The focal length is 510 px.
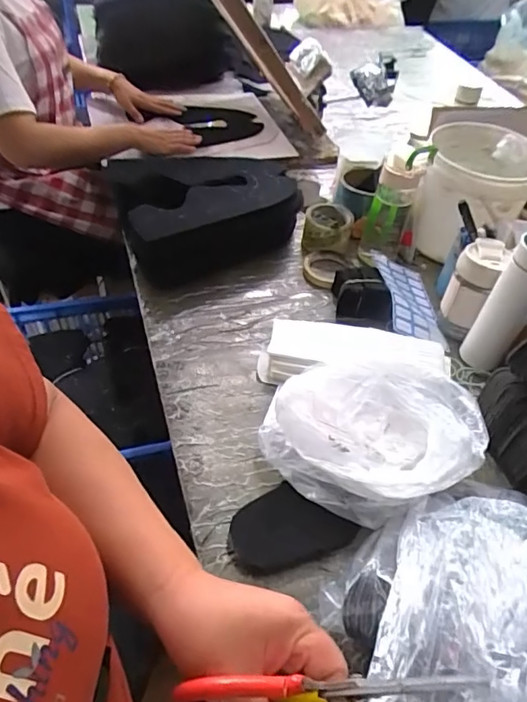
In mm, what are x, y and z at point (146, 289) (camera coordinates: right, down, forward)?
(-197, -104, 868)

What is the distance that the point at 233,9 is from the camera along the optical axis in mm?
876

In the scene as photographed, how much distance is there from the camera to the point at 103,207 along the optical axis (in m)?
1.139

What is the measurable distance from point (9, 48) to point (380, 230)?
73.7 cm

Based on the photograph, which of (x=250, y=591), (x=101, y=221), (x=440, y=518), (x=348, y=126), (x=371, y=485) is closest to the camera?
(x=250, y=591)

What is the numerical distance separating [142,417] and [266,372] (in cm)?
28.6

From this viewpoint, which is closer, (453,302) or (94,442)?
(94,442)

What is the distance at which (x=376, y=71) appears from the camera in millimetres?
1251

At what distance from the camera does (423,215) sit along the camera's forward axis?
0.965 m

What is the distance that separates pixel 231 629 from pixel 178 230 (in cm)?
63.8

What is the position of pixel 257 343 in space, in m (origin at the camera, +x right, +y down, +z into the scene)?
(-0.010, -0.012, 0.818)

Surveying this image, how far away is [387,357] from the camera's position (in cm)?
70.9

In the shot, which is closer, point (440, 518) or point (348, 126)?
point (440, 518)

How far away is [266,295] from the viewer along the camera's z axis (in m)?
0.893

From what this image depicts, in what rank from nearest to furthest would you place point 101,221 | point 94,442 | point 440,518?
point 94,442 → point 440,518 → point 101,221

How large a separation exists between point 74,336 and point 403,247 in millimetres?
676

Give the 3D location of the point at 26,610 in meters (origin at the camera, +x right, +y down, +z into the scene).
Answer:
(-0.113, 0.124, 0.246)

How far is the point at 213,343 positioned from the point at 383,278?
31.1 cm

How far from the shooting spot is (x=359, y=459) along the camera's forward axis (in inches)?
23.96

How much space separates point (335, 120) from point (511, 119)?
0.544 meters

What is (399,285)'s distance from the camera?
88.8 cm

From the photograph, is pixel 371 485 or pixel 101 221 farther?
pixel 101 221

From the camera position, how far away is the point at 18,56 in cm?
91.9
